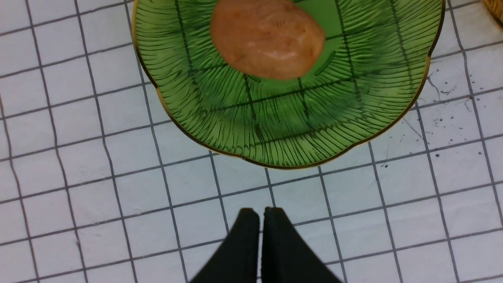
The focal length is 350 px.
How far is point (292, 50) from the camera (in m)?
0.267
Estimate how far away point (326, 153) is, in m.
0.292
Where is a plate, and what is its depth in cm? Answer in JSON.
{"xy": [298, 129], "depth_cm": 32.1}
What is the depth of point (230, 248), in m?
0.088
